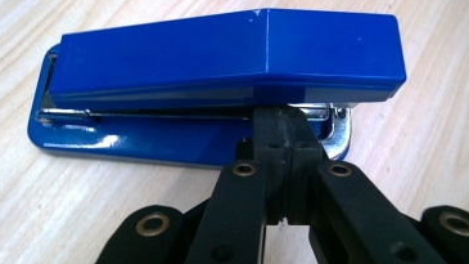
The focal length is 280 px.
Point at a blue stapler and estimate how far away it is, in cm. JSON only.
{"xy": [152, 89], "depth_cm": 9.0}
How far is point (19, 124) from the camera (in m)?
0.118
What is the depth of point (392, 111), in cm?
14.1
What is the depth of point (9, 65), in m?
0.125
